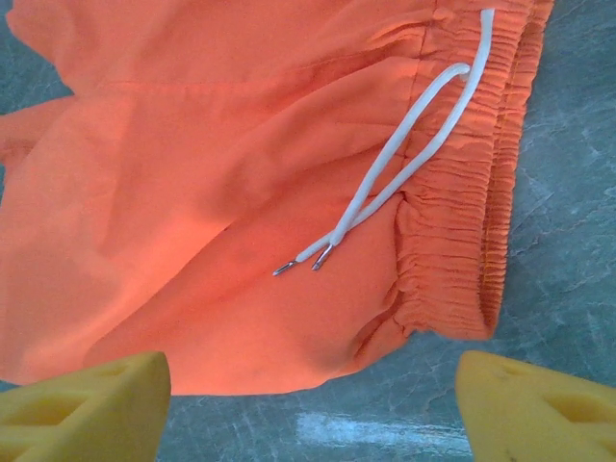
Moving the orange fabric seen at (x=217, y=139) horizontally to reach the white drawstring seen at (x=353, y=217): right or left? Right.
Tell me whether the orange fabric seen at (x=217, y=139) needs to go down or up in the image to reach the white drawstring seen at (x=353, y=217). Down.
